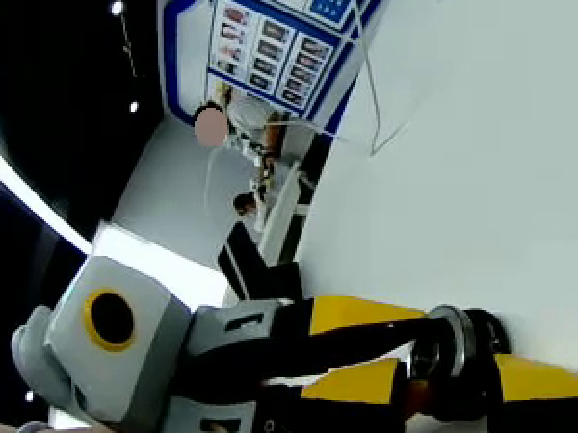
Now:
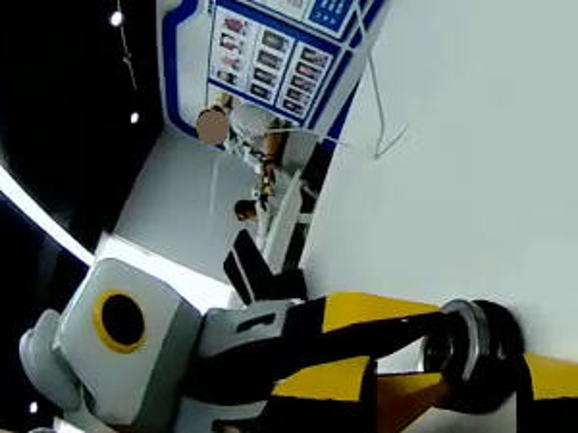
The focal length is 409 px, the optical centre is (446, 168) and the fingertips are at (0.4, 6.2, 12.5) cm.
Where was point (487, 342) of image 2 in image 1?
[473, 350]
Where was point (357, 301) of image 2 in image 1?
[343, 304]
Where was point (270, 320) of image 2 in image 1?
[259, 319]
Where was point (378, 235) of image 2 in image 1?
[370, 235]
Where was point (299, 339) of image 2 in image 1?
[287, 340]
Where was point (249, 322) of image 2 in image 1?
[238, 321]
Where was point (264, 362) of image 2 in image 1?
[253, 362]
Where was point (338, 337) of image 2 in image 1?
[324, 340]
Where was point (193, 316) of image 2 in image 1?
[182, 314]
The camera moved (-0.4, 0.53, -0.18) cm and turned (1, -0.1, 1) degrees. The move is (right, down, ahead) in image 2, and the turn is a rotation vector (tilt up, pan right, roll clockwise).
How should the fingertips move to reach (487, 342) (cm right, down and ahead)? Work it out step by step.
Match in image 1: (473, 350)
Lens distortion: too large to triangulate
Estimated depth ≈ 12.3 cm
Right of the camera ≈ 1.3 cm
Down from the camera ≈ 5.7 cm
Offset = (right, down, depth) - fingertips = (1.3, 5.7, 12.3) - (0.4, 6.2, 12.5) = (0.9, -0.5, -0.2) cm
Is that point where the fingertips would close? yes
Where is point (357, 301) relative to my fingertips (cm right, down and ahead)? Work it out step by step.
Match in image 1: (343, 304)
Lens distortion: too large to triangulate
Estimated depth ≈ 15.1 cm
Right of the camera ≈ -3.5 cm
Down from the camera ≈ 5.2 cm
Offset = (right, down, depth) - fingertips = (-3.5, 5.2, 15.1) - (0.4, 6.2, 12.5) = (-3.9, -1.0, 2.6) cm
Is that point where the fingertips would close? no
